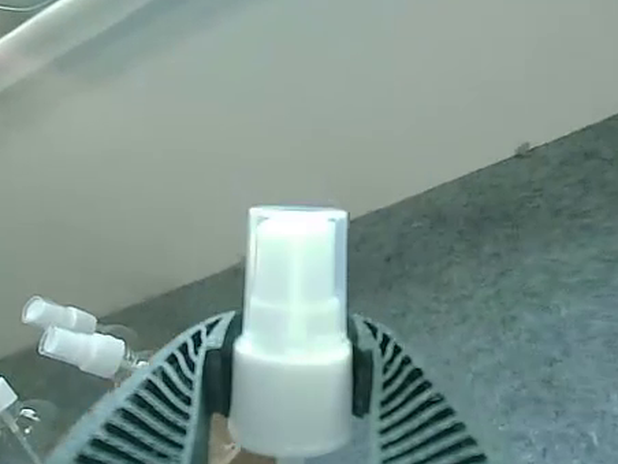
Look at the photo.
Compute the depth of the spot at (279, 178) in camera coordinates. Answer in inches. 20.4 inches
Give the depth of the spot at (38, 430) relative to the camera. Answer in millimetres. 398 millimetres
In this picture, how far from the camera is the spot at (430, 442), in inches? 3.6 inches
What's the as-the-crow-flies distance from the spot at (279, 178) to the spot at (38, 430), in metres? 0.254 metres
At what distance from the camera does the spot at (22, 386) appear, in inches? 25.1 inches
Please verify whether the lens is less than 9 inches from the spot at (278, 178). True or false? false
